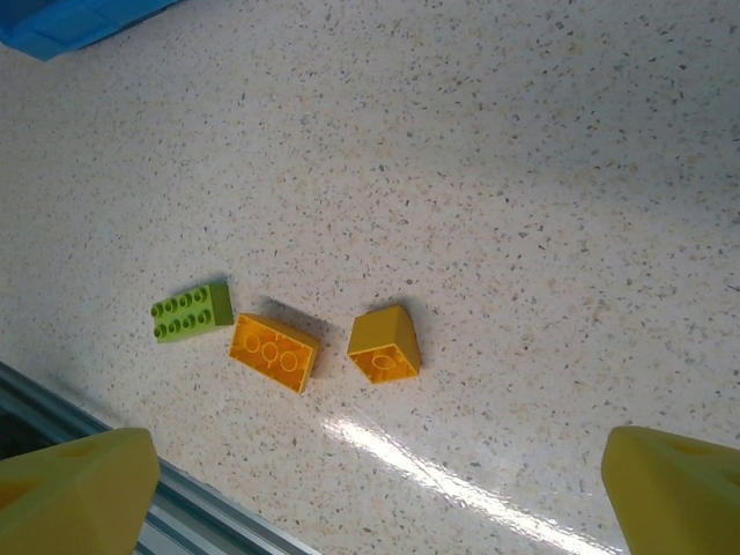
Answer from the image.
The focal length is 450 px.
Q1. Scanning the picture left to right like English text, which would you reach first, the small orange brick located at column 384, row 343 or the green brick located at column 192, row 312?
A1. the green brick

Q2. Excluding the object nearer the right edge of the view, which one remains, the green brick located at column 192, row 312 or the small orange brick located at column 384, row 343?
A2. the green brick

